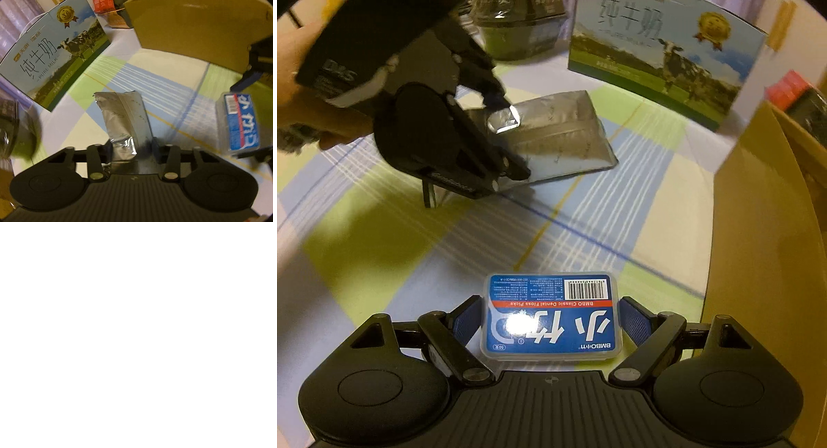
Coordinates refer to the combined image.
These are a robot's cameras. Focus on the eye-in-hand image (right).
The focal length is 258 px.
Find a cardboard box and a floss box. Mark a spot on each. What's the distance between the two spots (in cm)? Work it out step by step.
Cardboard box: at (765, 241), depth ≈ 12.9 cm
Floss box: at (552, 317), depth ≈ 12.8 cm
Difference in the image plane ≈ 14.8 cm
Depth difference = 12.9 − 12.8 = 0.1 cm
Total distance = √(difference in the image plane² + depth difference²) = √(14.8² + 0.1²) = 14.8 cm
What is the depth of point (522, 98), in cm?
31.6
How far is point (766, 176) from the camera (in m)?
0.14
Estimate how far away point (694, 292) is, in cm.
19.7
